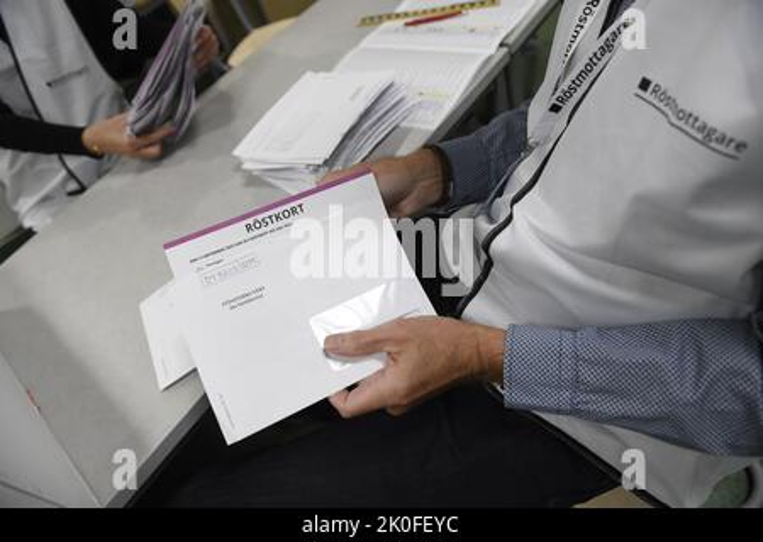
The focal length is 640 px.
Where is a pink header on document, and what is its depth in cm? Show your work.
Pixel: (265, 209)
Edges: (165, 248), (370, 170)
Span in the image = sqrt((370 - 165)^2 + (248 - 170)^2) = 219 px
True span ≈ 20.0 cm
Depth = focal length * true span / span in the image = 640 * 20.0 / 219 = 58.4 cm
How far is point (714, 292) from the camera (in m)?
0.491
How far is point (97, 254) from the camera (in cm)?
74.2
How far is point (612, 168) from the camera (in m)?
0.491
